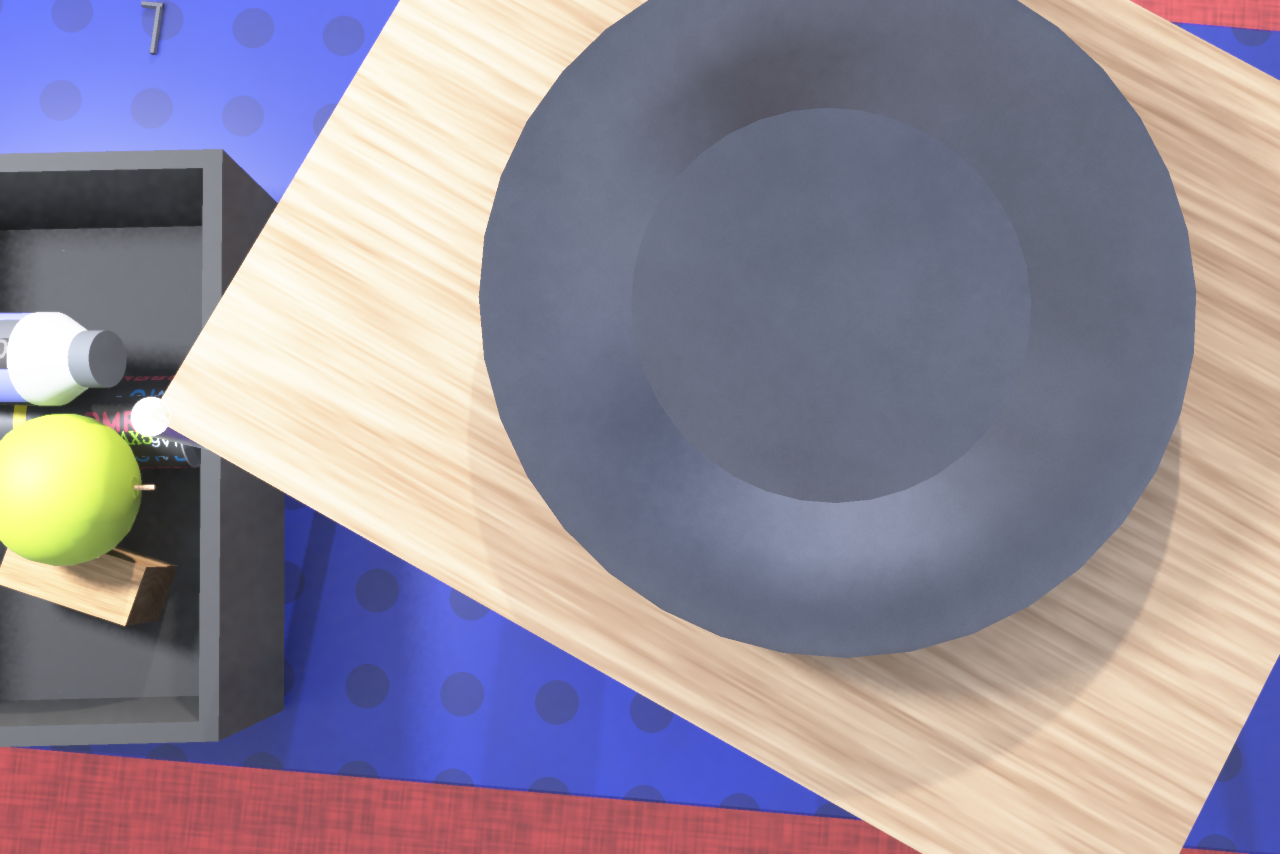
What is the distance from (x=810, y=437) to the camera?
464mm

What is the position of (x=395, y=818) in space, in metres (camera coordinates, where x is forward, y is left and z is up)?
(1.335, 0.256, -0.410)

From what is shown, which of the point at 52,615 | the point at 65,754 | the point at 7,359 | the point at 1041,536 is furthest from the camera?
the point at 65,754

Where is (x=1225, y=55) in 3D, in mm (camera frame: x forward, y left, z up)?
(482, -222, 141)

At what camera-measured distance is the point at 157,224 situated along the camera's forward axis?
2.512ft

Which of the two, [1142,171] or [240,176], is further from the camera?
[240,176]

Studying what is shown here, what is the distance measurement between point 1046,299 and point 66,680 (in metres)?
0.593

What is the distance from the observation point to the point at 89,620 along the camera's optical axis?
0.750 metres

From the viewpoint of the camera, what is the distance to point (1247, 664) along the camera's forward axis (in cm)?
46.1

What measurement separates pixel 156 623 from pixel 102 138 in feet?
0.974

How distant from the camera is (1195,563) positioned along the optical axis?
1.524 feet

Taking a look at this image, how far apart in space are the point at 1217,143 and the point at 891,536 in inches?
7.67

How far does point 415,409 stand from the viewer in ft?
1.533

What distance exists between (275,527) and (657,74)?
397 mm

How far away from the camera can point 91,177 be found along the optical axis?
66.8cm

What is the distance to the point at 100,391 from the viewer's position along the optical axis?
0.714 meters

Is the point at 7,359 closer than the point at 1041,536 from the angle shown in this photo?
No
